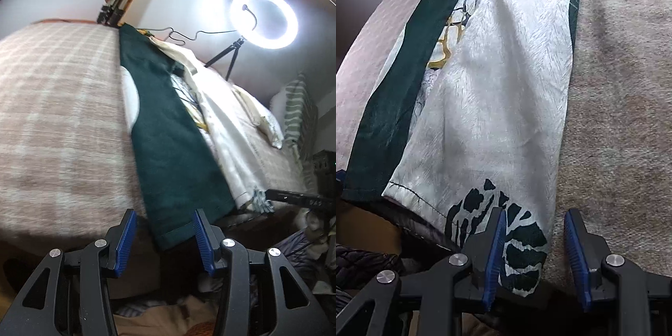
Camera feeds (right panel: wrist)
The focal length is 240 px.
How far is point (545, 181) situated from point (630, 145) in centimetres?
5.3

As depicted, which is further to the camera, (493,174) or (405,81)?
(405,81)

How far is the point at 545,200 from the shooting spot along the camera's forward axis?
0.135m

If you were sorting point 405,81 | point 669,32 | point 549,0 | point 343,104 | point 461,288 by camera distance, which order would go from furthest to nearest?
point 343,104
point 405,81
point 549,0
point 669,32
point 461,288

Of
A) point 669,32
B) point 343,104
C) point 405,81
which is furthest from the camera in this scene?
point 343,104

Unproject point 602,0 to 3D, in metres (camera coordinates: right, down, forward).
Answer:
(0.078, -0.137, 0.151)

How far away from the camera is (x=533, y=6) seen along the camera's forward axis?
18.1cm

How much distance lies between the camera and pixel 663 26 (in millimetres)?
120

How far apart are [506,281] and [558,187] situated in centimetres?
6.4

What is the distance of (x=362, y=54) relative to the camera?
409mm

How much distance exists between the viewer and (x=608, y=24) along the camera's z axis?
146mm

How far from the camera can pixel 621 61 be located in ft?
0.451

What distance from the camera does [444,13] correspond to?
0.258 m

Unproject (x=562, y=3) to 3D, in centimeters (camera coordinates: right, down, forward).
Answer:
(4.8, -14.3, 17.0)

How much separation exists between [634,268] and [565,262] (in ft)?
0.192

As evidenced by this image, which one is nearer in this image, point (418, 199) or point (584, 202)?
point (584, 202)

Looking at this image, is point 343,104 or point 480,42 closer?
point 480,42

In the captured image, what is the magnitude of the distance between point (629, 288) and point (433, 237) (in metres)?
0.146

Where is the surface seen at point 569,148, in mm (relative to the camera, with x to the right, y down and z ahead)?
(40, -12, 144)

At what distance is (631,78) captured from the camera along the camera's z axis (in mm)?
132

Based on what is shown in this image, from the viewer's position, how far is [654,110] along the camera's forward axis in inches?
4.78

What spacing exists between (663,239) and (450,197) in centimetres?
13.5

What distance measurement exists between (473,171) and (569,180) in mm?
62
